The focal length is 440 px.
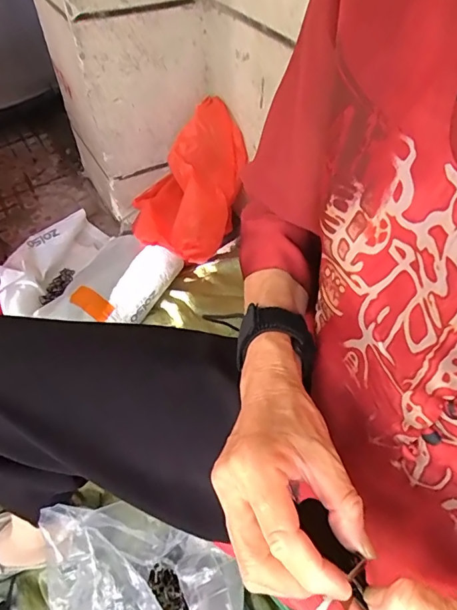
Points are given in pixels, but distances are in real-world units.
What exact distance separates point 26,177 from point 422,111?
1.116 m

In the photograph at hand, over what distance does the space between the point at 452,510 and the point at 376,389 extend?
7.5 centimetres

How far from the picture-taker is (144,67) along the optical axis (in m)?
0.789

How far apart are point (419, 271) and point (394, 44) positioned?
0.102m

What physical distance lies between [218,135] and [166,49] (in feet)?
0.554

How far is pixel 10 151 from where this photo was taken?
47.62 inches

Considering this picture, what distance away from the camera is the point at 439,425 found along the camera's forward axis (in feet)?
0.732

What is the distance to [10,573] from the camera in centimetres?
59.0

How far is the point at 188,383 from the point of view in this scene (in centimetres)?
39.2

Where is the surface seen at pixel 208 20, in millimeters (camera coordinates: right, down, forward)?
(-34, -489, 766)

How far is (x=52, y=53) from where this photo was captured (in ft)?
2.916

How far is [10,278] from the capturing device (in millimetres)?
834

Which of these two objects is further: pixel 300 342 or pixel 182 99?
pixel 182 99

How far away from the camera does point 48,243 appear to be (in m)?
0.907

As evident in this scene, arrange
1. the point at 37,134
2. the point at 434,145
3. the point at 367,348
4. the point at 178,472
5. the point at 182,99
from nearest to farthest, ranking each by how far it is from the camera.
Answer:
the point at 434,145 < the point at 367,348 < the point at 178,472 < the point at 182,99 < the point at 37,134

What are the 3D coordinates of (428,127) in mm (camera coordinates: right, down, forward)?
(89, -79, 199)

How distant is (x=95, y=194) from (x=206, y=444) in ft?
2.776

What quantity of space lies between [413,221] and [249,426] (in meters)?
0.135

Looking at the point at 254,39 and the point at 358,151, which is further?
the point at 254,39

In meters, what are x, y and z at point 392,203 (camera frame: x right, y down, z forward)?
(0.083, -0.051, 0.225)

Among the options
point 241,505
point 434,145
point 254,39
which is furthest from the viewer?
point 254,39

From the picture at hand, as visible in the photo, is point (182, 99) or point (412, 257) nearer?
point (412, 257)

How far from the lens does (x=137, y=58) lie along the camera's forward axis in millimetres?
773
